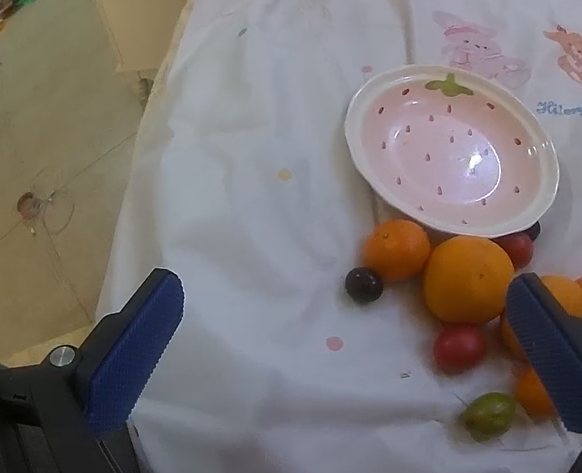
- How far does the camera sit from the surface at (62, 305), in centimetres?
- About 78.8 centimetres
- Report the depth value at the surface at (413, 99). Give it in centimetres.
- About 34.2 centimetres
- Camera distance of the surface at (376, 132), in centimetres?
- About 32.1 centimetres
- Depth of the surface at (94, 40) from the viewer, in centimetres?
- About 125.8 centimetres
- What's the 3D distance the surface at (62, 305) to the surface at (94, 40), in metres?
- About 1.071 metres
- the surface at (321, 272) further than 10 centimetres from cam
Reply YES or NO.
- YES
